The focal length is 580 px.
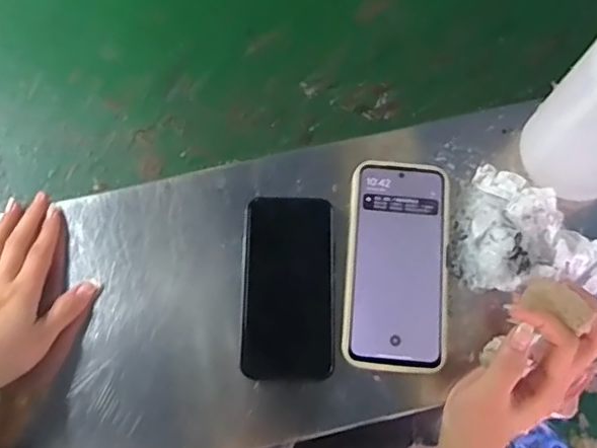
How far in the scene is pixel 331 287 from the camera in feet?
1.532

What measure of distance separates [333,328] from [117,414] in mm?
180

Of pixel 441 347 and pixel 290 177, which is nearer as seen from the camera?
pixel 441 347

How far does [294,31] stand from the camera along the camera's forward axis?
57.3 cm

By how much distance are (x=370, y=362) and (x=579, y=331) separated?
15.1 centimetres

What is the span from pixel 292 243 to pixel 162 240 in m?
0.109

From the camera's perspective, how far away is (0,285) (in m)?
0.440

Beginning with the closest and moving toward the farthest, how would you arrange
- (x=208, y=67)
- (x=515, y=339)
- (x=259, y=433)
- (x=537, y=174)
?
(x=515, y=339) → (x=259, y=433) → (x=537, y=174) → (x=208, y=67)

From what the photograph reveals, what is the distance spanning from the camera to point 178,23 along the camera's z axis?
1.903ft

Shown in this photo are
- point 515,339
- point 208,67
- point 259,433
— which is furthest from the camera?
point 208,67

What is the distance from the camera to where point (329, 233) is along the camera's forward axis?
47.6 cm

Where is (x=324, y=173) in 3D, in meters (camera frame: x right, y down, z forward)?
(0.023, -0.045, 0.513)

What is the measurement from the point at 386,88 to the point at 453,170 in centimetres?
11.4

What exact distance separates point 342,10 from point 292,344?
1.115 ft

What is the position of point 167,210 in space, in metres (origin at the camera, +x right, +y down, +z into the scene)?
(-0.112, -0.012, 0.493)

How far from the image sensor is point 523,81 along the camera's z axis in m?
0.576

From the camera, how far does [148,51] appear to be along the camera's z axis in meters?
0.571

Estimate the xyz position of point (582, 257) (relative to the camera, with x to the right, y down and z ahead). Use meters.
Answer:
(0.224, 0.027, 0.454)

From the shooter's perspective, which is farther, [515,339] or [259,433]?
[259,433]

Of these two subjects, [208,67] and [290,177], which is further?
[208,67]

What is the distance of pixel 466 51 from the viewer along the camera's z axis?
58.1 cm

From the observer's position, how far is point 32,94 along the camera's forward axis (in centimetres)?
55.2

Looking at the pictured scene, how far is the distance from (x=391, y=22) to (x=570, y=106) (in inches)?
8.61
